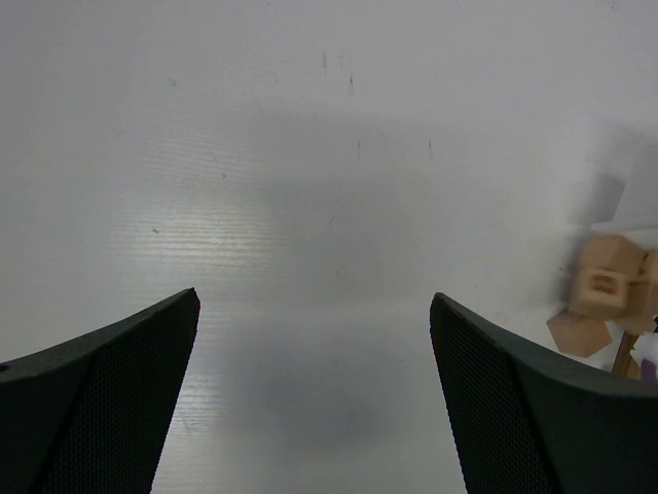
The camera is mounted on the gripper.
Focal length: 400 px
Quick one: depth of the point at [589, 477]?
6.1 cm
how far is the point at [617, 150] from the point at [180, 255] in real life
41.4 cm
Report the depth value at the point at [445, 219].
34.3 cm
